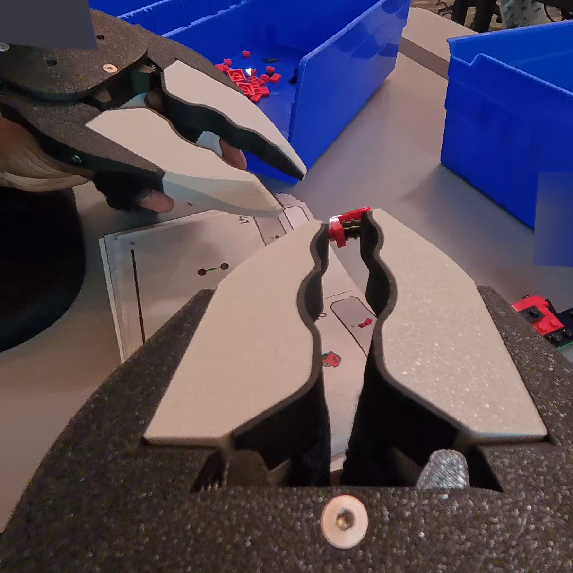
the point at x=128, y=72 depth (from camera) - 20.2 centimeters
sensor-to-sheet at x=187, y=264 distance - 26.0 centimeters
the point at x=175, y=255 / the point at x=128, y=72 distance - 10.8 centimeters
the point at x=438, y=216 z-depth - 28.4 centimeters
